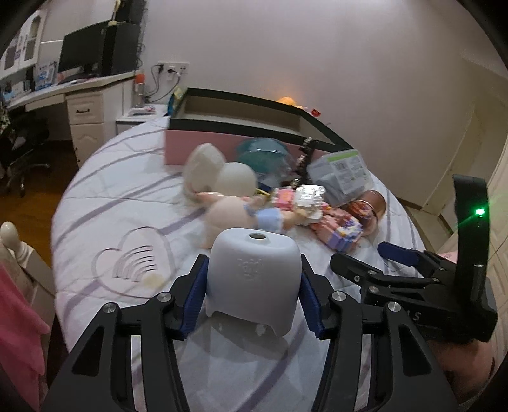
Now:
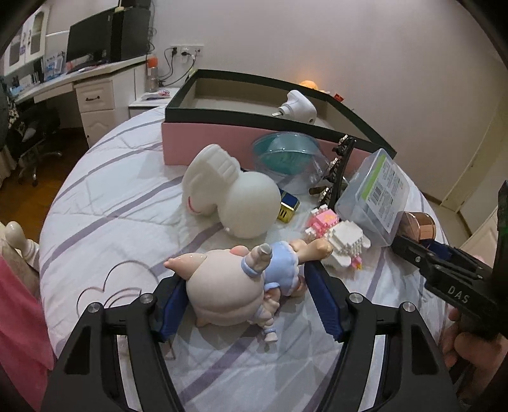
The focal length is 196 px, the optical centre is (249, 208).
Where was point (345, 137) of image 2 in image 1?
[310, 139]
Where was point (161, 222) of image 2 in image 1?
[165, 201]
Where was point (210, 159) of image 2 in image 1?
[205, 151]
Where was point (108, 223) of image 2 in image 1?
[122, 203]
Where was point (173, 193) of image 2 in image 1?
[174, 183]
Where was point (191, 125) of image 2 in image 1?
[189, 132]
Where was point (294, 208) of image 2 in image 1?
[269, 193]
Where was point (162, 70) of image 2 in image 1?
[148, 86]
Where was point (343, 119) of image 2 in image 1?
[313, 129]
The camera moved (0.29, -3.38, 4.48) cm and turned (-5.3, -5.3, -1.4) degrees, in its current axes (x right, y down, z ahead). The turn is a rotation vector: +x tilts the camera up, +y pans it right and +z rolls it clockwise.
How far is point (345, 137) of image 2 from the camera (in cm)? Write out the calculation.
Same point in image 1: (310, 139)
Lens distortion: too large to triangulate
Estimated depth ~ 17.1 cm
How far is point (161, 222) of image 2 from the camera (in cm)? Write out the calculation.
Same point in image 1: (165, 201)
Lens distortion: too large to triangulate
Estimated depth ~ 13.3 cm
